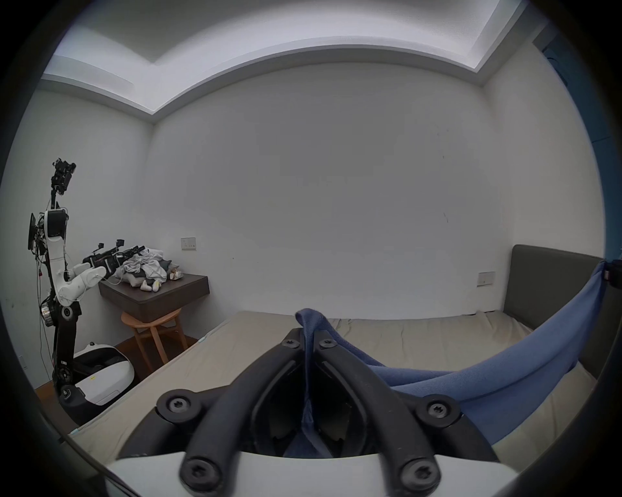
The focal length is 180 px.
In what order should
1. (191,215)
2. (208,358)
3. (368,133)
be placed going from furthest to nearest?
(191,215) > (368,133) > (208,358)

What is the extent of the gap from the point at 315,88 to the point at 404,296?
4.829ft

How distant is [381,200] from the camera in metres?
0.964

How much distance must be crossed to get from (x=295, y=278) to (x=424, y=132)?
4.053 feet

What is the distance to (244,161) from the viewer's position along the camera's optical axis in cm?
107.6

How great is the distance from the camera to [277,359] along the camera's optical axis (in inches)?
2.85

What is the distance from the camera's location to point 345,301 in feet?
3.478

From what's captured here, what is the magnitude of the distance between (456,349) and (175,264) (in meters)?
1.864

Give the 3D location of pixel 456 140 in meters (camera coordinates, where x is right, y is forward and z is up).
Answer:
(0.946, 0.817, 0.714)

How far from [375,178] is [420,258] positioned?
52.9cm

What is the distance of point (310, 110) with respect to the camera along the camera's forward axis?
0.967m

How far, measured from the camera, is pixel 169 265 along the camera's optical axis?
1.097m

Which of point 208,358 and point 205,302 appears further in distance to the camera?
point 205,302

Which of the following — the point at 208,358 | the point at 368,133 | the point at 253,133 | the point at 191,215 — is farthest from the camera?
the point at 191,215

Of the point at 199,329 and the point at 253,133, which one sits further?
the point at 199,329

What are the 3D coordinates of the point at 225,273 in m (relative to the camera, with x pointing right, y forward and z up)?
(-0.592, 1.187, -0.167)

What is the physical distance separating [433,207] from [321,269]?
0.762 meters

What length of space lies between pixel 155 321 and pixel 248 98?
1.600 metres

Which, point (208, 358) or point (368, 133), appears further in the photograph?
point (368, 133)

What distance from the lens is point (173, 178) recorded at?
119.5 cm

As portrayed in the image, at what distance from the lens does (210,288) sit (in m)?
1.228

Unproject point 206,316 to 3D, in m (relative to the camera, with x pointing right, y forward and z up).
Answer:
(-0.846, 1.270, -0.539)

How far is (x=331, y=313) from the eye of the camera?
1082 mm
